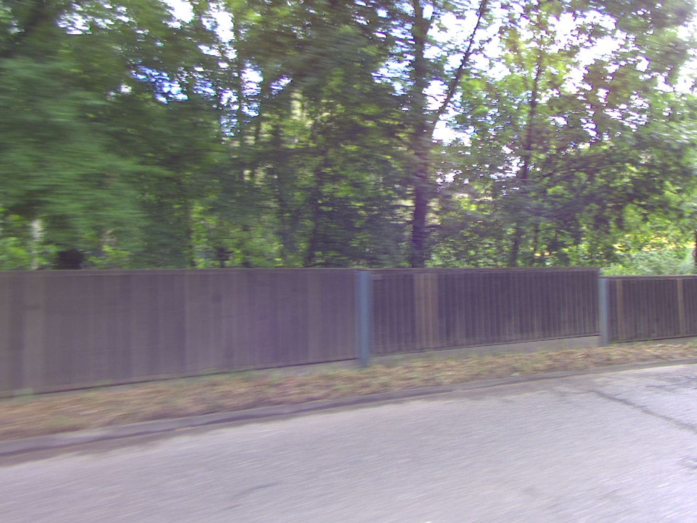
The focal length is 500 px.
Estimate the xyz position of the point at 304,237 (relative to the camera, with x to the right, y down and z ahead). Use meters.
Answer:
(-0.76, -0.41, 8.71)

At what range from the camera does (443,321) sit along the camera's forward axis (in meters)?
6.15

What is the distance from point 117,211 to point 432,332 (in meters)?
3.77

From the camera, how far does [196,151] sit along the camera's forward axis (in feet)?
24.1

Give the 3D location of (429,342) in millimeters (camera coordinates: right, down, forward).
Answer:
(1005, 966, 6092)

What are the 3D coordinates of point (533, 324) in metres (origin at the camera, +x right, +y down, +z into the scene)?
(2.57, 0.85, 6.76)

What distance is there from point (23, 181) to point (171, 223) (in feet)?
7.57

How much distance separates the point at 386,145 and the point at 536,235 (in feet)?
20.7

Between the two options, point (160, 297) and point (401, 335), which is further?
point (401, 335)

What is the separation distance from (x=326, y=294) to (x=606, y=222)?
863cm

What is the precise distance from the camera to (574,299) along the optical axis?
23.3 feet

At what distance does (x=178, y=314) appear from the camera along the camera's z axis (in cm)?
483

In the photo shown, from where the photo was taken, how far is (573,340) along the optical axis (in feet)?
23.2

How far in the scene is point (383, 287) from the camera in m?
5.84

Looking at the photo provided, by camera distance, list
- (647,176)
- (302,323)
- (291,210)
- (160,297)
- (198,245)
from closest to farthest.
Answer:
1. (160,297)
2. (302,323)
3. (291,210)
4. (647,176)
5. (198,245)

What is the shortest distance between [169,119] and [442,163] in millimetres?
4024

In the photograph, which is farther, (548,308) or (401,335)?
(548,308)

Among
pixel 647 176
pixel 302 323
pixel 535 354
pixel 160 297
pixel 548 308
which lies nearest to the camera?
pixel 160 297

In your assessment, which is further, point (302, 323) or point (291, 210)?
point (291, 210)

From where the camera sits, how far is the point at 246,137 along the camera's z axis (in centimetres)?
620

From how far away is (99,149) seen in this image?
207 inches

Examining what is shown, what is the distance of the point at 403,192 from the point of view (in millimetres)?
9004

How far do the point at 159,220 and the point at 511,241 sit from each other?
7.32 meters
